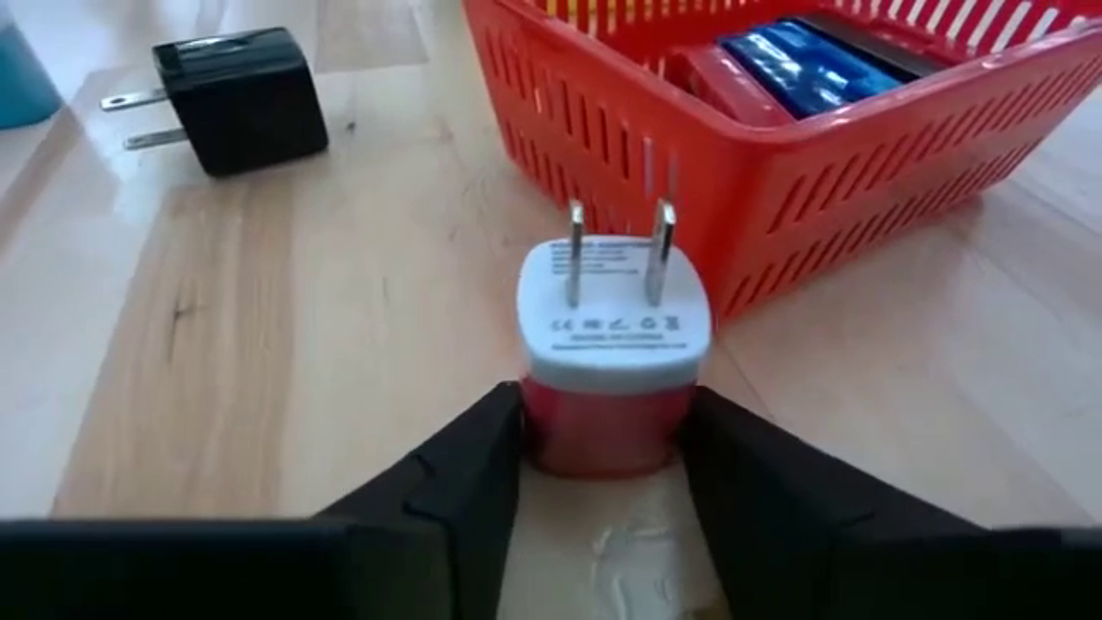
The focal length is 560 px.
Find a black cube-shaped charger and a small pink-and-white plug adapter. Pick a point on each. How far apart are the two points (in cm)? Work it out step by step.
Black cube-shaped charger: at (240, 104), depth ≈ 14.5 cm
Small pink-and-white plug adapter: at (613, 352), depth ≈ 7.0 cm
Difference in the image plane ≈ 10.7 cm
Depth difference = 14.5 - 7.0 = 7.5 cm
Distance = √(difference in the image plane² + depth difference²) = √(10.7² + 7.5²) = 13.1 cm
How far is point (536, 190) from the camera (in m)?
0.15
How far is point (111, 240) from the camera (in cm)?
13.1
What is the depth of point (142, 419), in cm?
9.9
